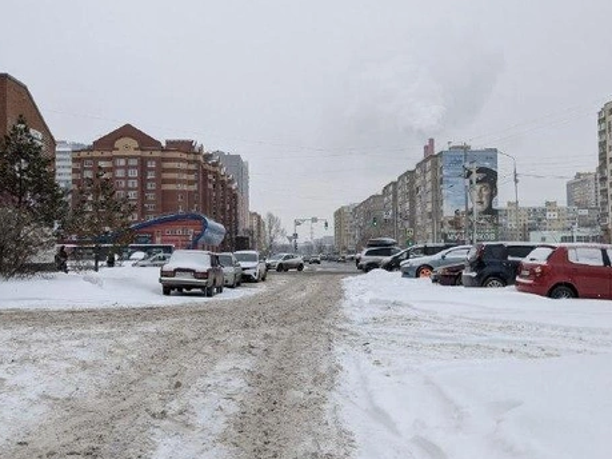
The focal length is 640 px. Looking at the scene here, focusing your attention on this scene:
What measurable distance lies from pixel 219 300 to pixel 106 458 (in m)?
15.6

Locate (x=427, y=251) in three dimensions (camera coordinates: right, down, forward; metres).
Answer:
(6.48, 1.18, 34.04)

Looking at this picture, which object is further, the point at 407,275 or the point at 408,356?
the point at 407,275

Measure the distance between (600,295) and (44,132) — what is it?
37888 mm

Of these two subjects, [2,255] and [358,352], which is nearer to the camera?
[358,352]

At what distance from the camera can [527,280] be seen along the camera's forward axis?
601 inches

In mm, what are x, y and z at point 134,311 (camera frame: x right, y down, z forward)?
(-4276, 2048, 16218)

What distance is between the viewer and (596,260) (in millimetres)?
14746

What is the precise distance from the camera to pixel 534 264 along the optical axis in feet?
49.7

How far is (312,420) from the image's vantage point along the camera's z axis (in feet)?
18.9

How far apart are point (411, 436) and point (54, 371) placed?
188 inches

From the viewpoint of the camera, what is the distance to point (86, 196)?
35.1m

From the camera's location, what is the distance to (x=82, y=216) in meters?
28.0

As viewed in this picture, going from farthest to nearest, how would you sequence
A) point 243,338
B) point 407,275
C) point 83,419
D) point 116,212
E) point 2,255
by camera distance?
point 116,212, point 407,275, point 2,255, point 243,338, point 83,419

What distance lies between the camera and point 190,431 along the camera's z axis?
215 inches

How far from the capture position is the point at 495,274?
19320 millimetres

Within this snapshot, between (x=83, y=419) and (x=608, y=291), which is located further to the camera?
(x=608, y=291)

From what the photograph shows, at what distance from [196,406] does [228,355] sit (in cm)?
297

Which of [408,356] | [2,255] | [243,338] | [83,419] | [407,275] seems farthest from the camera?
[407,275]

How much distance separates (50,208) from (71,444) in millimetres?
18899

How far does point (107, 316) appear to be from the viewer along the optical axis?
48.3ft

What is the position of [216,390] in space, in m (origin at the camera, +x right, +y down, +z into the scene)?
(-0.96, 1.74, 7.00)

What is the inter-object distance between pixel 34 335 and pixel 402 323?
6594 mm
